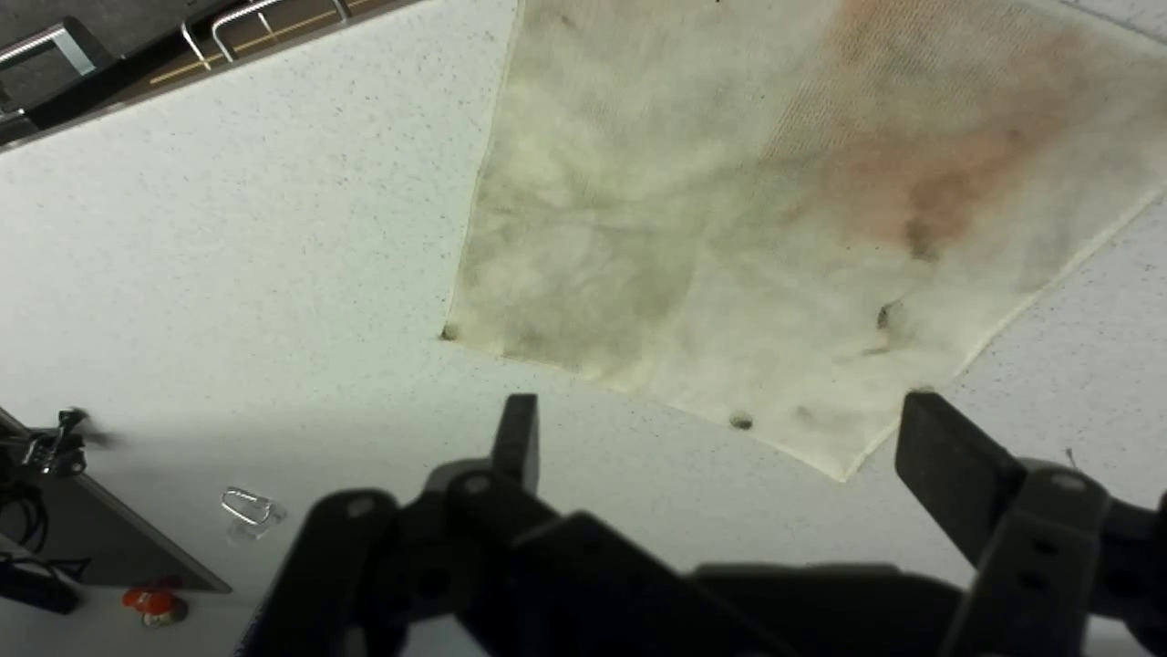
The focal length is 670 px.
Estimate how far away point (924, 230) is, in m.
0.32
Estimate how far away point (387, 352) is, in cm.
47.7
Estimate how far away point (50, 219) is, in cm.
45.9
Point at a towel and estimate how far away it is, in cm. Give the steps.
Location: (729, 201)
Opposite edges: (464, 239), (1108, 239)
Apparent size = 1108 - 464 = 644 px
True size ≈ 32.3 cm
Distance = focal length · true size / apparent size = 670 · 32.3 / 644 = 33.6 cm
